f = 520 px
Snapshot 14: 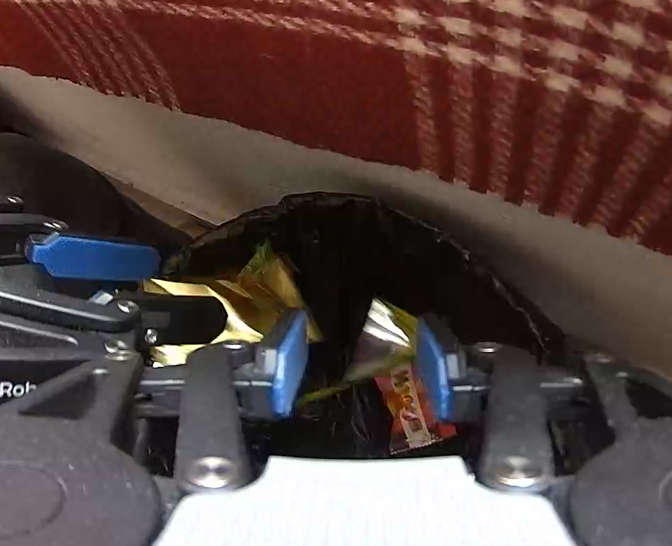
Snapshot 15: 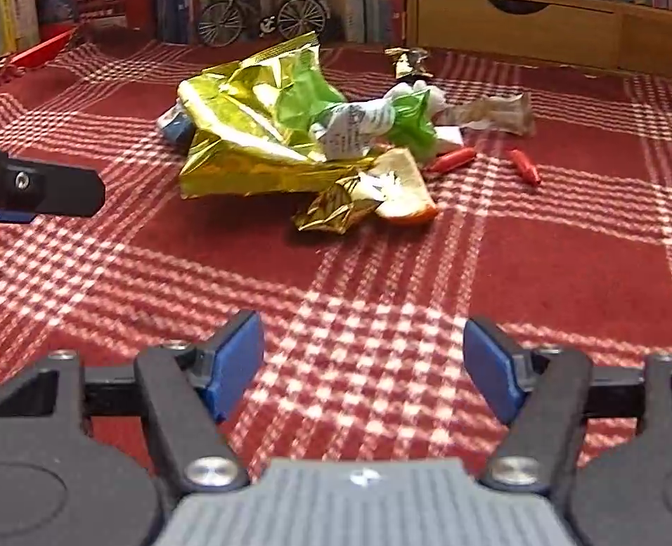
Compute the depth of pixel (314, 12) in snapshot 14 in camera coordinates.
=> 0.129 m
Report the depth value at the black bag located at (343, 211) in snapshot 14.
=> 0.340 m
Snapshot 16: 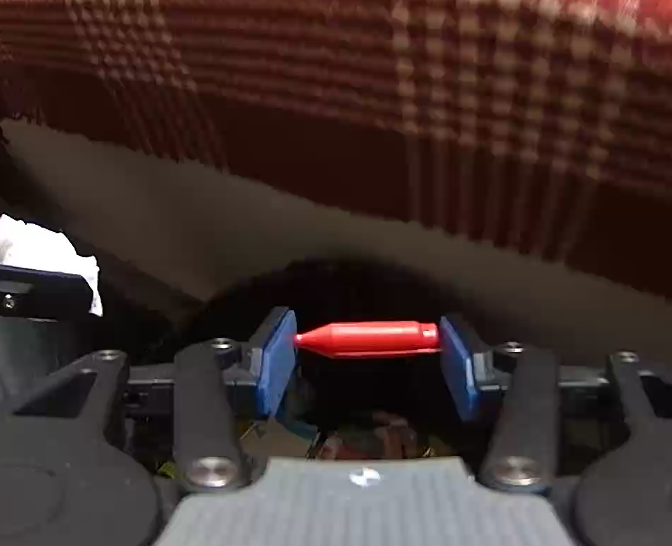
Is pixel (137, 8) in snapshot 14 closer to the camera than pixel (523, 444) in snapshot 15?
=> No
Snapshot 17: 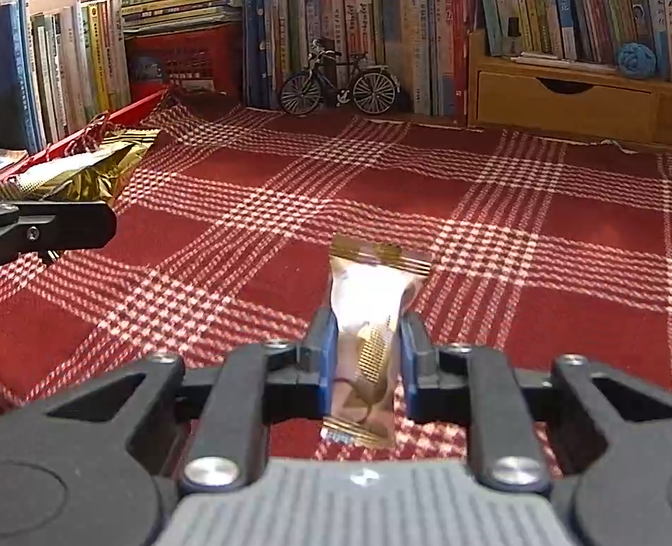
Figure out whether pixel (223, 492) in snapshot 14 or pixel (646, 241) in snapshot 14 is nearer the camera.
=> Pixel (223, 492) in snapshot 14
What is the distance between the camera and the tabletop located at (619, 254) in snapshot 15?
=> 0.277 m
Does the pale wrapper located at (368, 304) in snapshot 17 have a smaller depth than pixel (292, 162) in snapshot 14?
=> Yes
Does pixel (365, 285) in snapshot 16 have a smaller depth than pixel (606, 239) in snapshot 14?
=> No
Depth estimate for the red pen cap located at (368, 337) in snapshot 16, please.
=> 0.140 m
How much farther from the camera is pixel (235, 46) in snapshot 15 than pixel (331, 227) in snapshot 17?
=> 0.145 m
